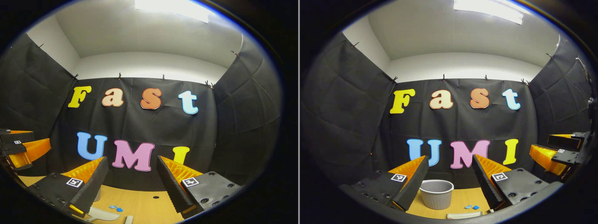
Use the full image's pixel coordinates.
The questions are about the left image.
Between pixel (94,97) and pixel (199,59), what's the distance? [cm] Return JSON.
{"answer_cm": 326.2}
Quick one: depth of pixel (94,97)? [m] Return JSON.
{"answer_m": 1.055}
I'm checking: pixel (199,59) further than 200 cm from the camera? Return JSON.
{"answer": true}
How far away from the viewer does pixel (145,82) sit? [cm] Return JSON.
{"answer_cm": 127.9}
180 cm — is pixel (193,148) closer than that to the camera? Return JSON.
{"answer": true}
